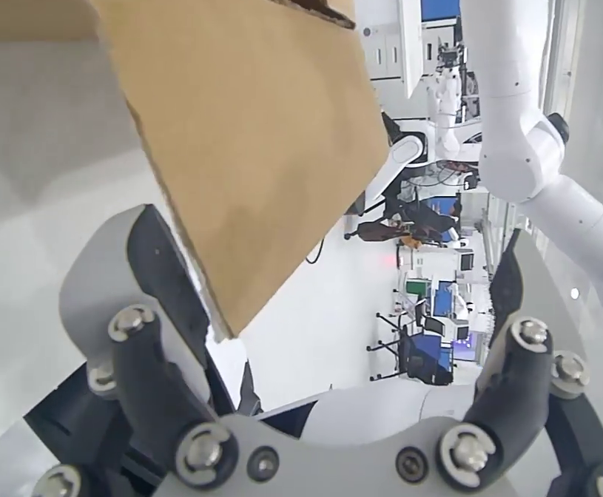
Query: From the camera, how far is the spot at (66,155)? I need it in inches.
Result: ~10.0 inches
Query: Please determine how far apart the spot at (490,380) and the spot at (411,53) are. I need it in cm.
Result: ~191.5 centimeters
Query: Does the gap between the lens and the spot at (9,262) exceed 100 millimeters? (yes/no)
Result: yes
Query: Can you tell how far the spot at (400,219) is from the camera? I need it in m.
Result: ~2.769 meters
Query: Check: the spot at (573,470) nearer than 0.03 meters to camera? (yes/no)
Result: no
